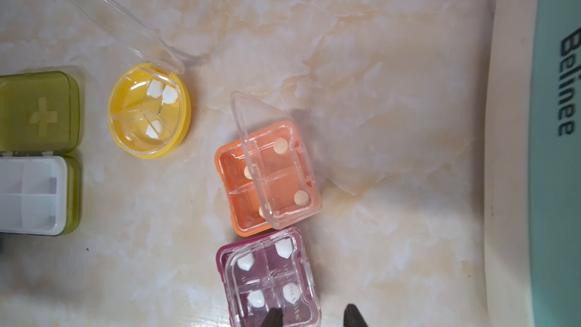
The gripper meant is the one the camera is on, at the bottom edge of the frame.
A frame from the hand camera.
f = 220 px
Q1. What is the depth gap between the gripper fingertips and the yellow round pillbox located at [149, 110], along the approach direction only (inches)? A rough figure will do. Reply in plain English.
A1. Depth-wise, along the approach, the yellow round pillbox located at [149, 110] lies in front of the fingers by 6 inches.

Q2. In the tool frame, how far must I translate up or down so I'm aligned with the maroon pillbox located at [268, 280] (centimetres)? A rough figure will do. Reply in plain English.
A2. In the gripper's frame, the vertical correction needed to align with the maroon pillbox located at [268, 280] is 4 centimetres down.

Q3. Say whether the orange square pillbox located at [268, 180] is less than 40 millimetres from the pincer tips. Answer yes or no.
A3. No

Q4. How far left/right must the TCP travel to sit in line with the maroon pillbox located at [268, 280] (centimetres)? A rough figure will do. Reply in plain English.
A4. Compared with the fingertips, the maroon pillbox located at [268, 280] sits off to the side by 4 centimetres left.

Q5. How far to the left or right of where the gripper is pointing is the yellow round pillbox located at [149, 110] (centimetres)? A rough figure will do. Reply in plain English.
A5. The left/right displacement of the yellow round pillbox located at [149, 110] relative to the tool tip is 15 centimetres left.

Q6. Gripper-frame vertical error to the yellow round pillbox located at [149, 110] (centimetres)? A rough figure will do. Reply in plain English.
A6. For the arm to point straight at the yellow round pillbox located at [149, 110], its up/down shift in the gripper's frame is 6 centimetres up.

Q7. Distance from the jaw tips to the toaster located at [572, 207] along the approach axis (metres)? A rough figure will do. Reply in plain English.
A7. Moving straight along its axis, the tool tip reaches the level of the toaster located at [572, 207] after 0.03 metres.

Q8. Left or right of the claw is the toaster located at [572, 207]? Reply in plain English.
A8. Compared with the jaws, the toaster located at [572, 207] is off to the right.

